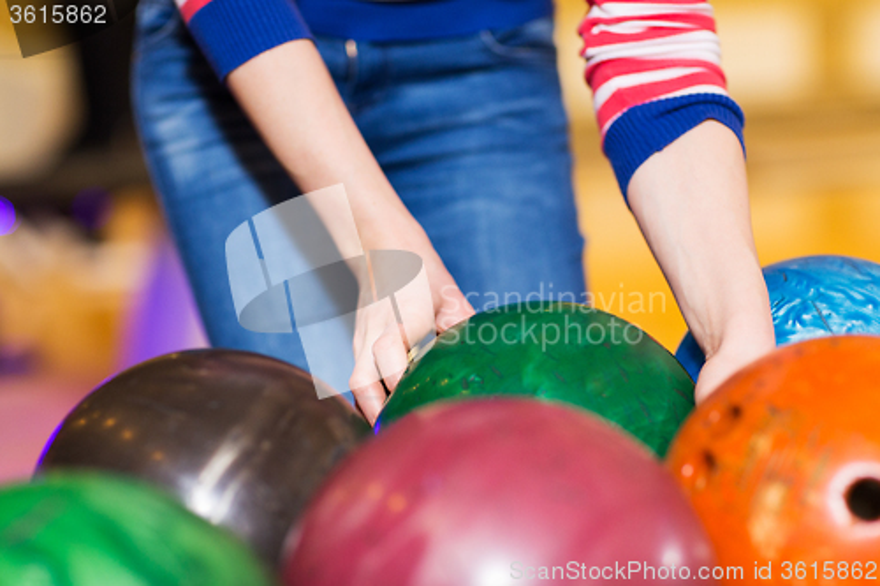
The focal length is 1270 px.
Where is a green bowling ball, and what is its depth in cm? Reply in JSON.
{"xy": [553, 368], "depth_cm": 87.7}
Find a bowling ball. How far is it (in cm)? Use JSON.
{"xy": [213, 439], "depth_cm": 80.9}
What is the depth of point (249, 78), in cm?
106.2
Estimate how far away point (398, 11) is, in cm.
123.9
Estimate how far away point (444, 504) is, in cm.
67.3
